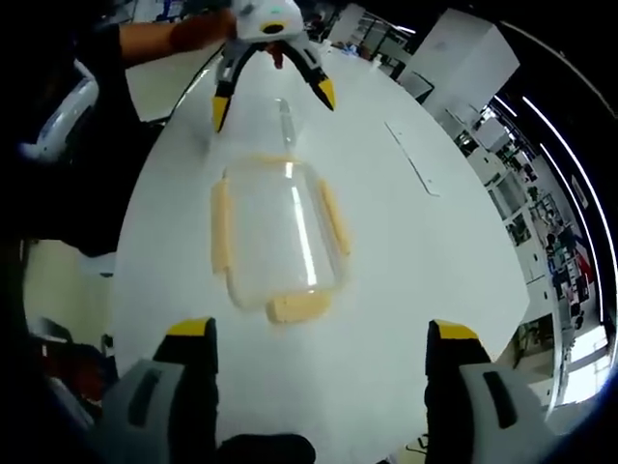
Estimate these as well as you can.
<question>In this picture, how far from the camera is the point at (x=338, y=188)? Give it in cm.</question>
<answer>32.0 centimeters</answer>
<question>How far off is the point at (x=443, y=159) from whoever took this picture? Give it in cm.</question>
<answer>60.2 centimeters</answer>
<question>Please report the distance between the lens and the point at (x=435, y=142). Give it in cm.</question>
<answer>67.3 centimeters</answer>
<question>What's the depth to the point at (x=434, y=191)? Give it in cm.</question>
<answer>44.2 centimeters</answer>
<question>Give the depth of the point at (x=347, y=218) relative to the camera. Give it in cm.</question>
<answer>29.5 centimeters</answer>
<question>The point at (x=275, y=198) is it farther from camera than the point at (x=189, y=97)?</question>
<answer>No</answer>
